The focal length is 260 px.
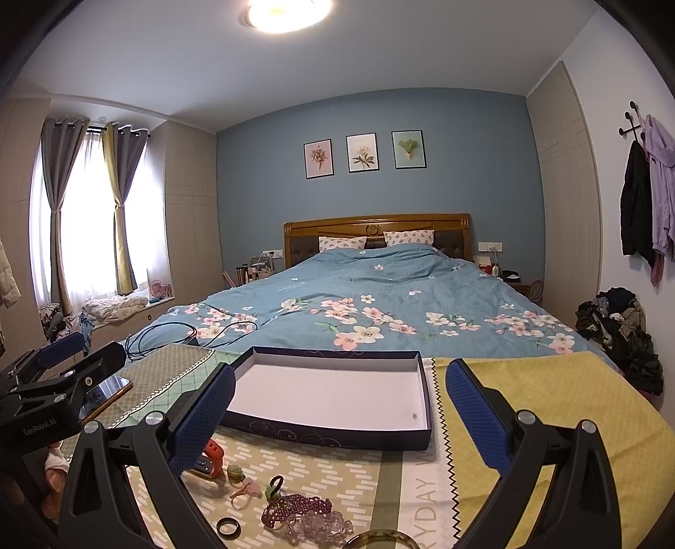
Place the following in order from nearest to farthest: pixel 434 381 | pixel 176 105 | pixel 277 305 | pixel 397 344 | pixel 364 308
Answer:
1. pixel 434 381
2. pixel 397 344
3. pixel 364 308
4. pixel 277 305
5. pixel 176 105

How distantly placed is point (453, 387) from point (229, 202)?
10.539 ft

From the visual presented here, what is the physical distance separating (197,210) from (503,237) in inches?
127.54

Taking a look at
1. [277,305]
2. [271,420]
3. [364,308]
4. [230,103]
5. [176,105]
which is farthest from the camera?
[230,103]

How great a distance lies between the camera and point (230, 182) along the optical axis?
8.953 ft

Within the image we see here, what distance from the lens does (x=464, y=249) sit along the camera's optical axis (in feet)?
7.046

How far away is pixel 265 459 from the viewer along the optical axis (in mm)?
234

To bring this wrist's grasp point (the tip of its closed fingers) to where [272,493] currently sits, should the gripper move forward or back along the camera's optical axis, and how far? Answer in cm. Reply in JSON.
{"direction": "forward", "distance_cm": 5.1}

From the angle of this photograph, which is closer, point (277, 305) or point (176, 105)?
point (277, 305)

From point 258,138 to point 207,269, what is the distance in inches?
64.53

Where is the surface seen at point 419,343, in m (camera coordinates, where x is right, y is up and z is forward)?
(0.215, -0.137, 0.660)

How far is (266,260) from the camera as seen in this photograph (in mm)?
2785

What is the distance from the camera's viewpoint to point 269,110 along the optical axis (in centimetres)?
233.5

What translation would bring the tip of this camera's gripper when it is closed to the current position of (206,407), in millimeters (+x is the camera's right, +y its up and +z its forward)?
(-49, -5, -51)

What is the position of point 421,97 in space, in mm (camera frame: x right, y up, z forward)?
(830, 1965, 1976)

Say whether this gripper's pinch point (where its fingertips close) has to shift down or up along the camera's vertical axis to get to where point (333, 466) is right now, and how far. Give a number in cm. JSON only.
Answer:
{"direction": "down", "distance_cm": 14.4}

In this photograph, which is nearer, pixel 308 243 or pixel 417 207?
pixel 417 207

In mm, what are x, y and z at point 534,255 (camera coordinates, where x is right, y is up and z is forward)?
(1967, 370, 2043)

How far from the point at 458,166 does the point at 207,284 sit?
116.82 inches

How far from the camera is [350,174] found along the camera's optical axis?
236.3 cm

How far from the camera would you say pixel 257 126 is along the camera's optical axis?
247.9 cm

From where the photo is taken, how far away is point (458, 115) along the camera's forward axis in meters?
1.925

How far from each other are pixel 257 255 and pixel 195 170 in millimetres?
1283

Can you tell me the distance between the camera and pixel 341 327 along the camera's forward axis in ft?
2.436

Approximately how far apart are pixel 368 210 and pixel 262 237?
1.206 metres

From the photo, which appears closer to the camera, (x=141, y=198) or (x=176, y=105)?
(x=176, y=105)

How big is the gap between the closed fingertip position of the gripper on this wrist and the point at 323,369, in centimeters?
31.5
